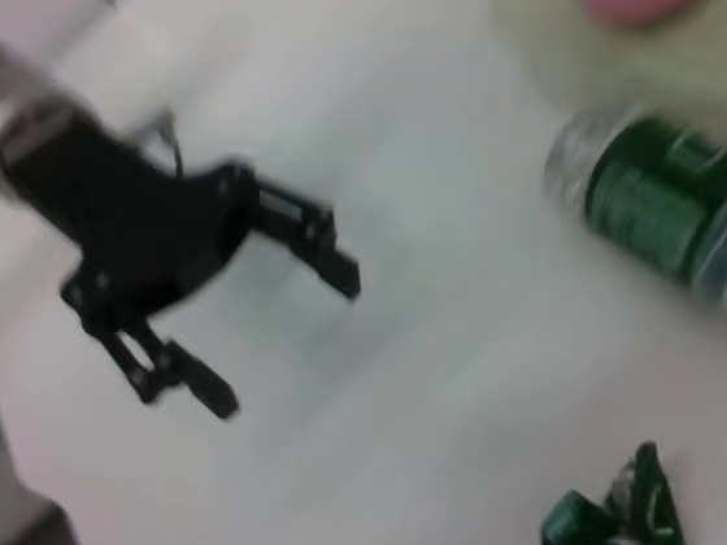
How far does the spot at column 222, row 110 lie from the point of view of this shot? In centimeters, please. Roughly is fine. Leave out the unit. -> 59
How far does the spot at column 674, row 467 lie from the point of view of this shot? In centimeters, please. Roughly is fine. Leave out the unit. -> 31
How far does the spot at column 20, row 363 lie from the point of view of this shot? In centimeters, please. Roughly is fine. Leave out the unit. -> 56
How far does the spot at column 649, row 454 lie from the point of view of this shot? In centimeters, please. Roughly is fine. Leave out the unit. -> 30
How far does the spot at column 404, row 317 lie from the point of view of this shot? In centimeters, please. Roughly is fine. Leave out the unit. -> 41
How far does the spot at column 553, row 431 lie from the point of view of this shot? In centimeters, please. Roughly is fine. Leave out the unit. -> 34
